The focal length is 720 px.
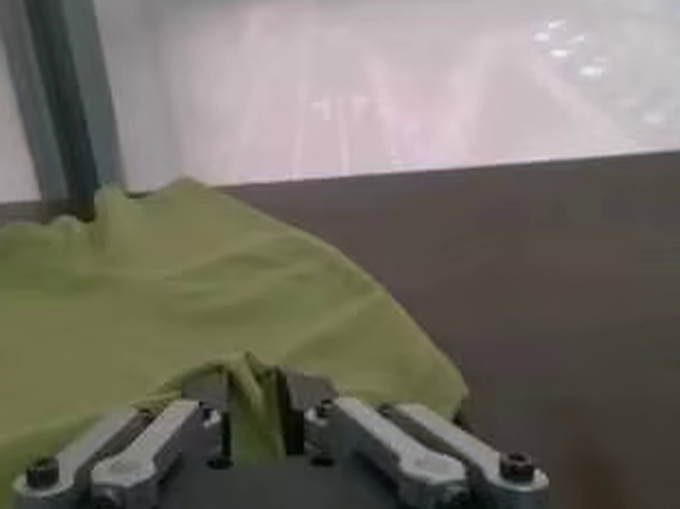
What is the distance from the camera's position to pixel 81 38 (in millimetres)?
692

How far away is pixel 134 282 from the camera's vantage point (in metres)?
0.449

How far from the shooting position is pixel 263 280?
1.483 feet

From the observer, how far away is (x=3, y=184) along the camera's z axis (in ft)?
2.540

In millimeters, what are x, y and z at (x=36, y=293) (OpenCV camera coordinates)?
(-199, 26, 450)

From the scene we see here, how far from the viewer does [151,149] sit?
2.472 ft

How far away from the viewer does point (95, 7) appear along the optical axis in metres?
0.687

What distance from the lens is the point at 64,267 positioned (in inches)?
18.23

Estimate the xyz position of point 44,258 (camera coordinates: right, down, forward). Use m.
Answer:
(-0.202, 0.003, 0.471)

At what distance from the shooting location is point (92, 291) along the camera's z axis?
0.449m

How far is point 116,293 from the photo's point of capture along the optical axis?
446 mm
